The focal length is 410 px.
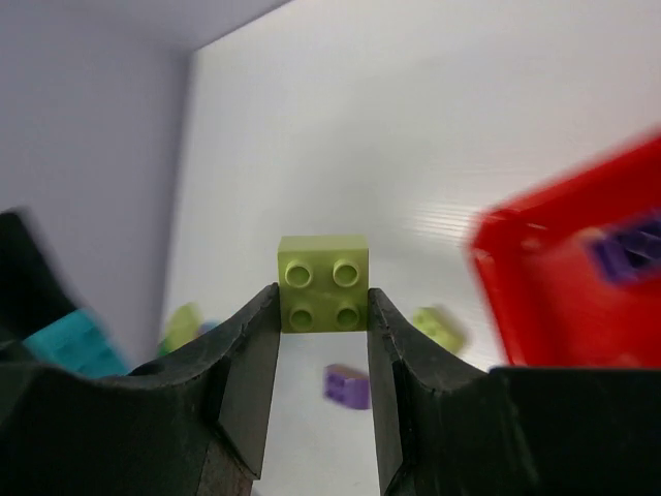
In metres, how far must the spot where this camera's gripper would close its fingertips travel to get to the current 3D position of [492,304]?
0.19

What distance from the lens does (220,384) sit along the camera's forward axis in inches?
2.89

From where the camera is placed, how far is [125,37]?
2.483 feet

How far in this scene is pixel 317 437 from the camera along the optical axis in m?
0.47

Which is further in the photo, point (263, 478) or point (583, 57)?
point (263, 478)

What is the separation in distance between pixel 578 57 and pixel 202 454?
1.172 feet

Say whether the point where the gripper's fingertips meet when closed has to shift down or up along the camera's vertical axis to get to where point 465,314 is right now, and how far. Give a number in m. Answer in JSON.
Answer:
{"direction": "down", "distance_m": 0.041}

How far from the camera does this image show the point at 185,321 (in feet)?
1.50

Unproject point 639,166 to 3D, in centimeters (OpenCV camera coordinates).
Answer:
(15.8, -4.1, 21.1)

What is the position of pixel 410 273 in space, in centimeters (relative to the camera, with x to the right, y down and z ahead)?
(7.0, 2.7, 39.5)

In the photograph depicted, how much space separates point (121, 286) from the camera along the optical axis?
802 millimetres

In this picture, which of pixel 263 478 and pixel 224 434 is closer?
pixel 224 434

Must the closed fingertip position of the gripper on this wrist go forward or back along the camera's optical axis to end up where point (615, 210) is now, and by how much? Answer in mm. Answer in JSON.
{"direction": "forward", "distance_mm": 98}

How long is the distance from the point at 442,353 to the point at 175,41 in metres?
0.89

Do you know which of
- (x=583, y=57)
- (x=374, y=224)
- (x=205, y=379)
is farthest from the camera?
(x=374, y=224)

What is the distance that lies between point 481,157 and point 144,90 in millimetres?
706

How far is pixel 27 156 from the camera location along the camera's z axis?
68.0 cm

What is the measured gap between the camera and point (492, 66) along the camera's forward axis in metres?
0.35

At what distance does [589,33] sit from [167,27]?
0.71 m

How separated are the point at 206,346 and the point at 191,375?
2.0 centimetres

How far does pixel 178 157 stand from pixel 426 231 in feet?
2.12

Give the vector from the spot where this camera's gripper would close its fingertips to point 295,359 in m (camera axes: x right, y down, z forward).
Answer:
(-0.049, 0.124, 0.363)

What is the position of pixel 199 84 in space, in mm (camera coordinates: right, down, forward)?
(-274, -319, 796)

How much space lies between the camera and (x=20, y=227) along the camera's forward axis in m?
0.29

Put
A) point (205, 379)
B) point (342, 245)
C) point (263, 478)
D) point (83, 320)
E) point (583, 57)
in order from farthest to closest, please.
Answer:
point (263, 478) > point (583, 57) > point (83, 320) > point (342, 245) > point (205, 379)

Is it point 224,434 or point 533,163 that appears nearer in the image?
point 224,434

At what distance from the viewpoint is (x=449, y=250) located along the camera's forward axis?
36.7 cm
